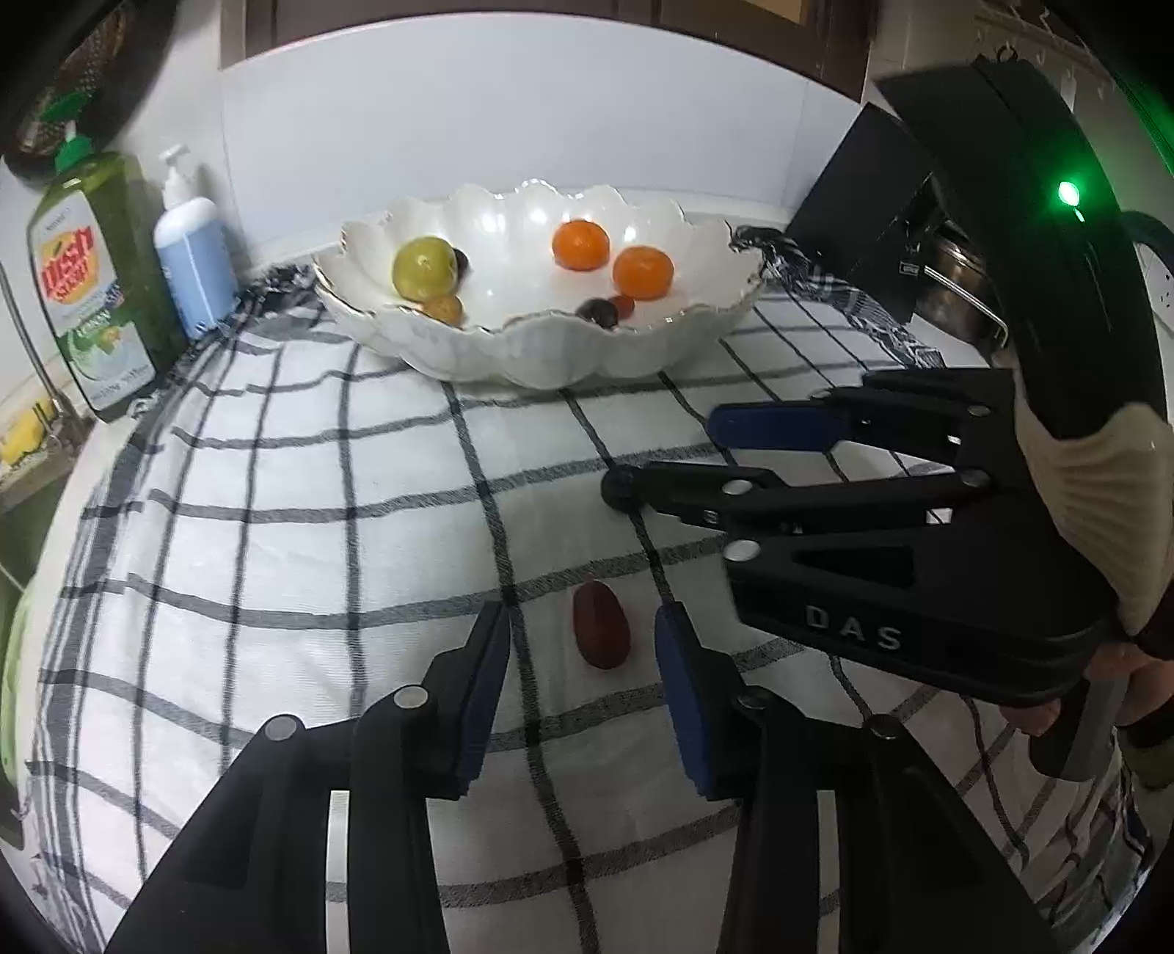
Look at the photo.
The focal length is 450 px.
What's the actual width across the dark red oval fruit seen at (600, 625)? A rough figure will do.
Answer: Approximately 18mm.
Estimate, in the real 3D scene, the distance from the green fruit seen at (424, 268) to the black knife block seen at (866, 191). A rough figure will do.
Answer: roughly 423mm
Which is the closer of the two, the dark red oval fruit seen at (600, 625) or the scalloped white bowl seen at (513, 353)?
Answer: The dark red oval fruit is closer to the camera.
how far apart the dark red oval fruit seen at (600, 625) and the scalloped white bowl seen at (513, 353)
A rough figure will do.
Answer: 114mm or so.
